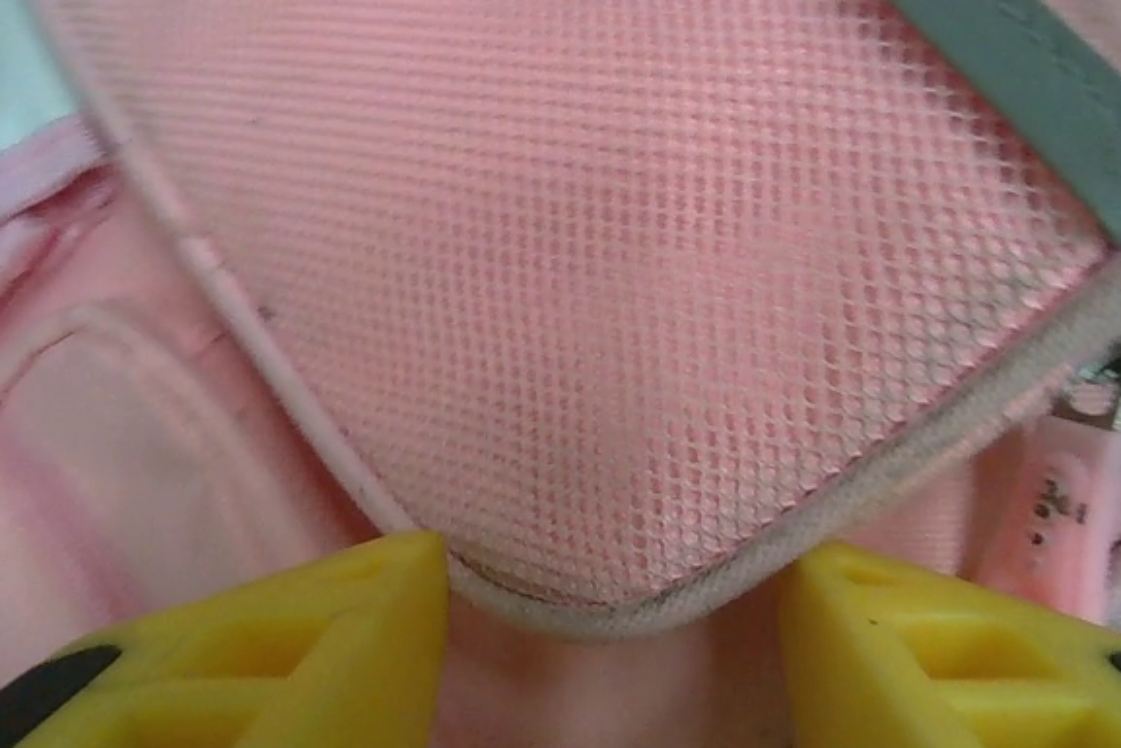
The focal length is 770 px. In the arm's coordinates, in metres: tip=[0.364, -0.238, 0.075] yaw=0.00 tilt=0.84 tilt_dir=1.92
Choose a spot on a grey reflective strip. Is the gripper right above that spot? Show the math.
Grey reflective strip: pixel (1083, 117)
Going straight down, the gripper lands at: (614, 575)
Error right in the picture ≈ 0.056 m
Error up in the picture ≈ 0.045 m
Picture right, in the arm's axes = (cos(yaw), sin(yaw)) = (cos(0.00), sin(0.00)) = (1.000, 0.000)
Picture up, in the arm's axes = (-sin(yaw), cos(yaw)) = (0.000, 1.000)
Move = error right · picture right + error up · picture up = 0.056 · (1.000, 0.000) + 0.045 · (0.000, 1.000) = (0.056, 0.045) m
Goal = tip + move = (0.364, -0.238) + (0.056, 0.045) = (0.420, -0.193) m
Distance to move = √(0.056² + 0.045²) = 0.072 m
Lined up (within 0.02 m)? 0.072 ≥ 0.02, so no
